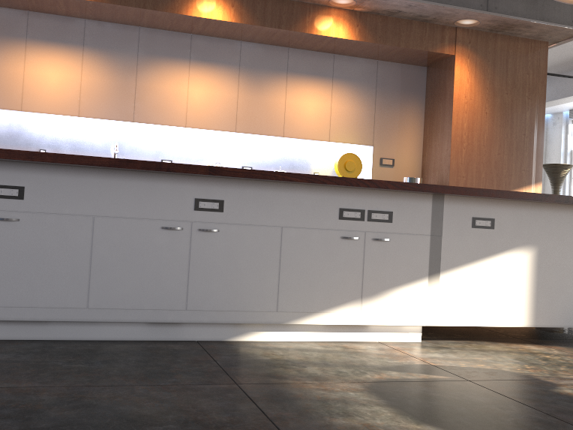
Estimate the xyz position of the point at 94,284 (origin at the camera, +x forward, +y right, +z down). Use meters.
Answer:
(3.48, -1.00, 0.36)

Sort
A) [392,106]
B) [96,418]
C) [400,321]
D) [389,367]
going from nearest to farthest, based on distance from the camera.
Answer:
[96,418] → [389,367] → [400,321] → [392,106]

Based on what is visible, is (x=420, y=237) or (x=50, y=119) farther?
(x=50, y=119)

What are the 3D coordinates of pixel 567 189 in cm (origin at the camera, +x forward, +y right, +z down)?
(1691, 713, -65)

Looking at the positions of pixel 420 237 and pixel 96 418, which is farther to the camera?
pixel 420 237

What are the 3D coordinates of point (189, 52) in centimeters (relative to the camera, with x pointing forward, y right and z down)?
(628, -92, -155)

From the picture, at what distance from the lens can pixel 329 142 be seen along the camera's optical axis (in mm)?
6735

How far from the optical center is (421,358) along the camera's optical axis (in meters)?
3.57

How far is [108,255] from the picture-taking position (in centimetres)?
350

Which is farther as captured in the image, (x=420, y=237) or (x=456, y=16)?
(x=456, y=16)

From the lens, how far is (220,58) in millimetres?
6375

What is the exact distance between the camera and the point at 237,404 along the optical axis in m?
2.45

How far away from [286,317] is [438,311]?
3.20 feet

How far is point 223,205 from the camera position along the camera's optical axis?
368 cm

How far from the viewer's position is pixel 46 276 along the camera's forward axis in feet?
11.2

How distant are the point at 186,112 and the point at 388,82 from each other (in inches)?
84.4

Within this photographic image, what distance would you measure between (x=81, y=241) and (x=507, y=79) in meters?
4.86

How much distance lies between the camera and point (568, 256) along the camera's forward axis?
437 cm

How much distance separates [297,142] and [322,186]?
3.06m

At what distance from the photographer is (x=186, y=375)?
9.37 feet

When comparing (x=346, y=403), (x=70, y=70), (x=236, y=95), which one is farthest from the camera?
(x=236, y=95)

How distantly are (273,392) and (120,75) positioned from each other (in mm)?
4241

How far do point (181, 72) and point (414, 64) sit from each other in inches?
96.4
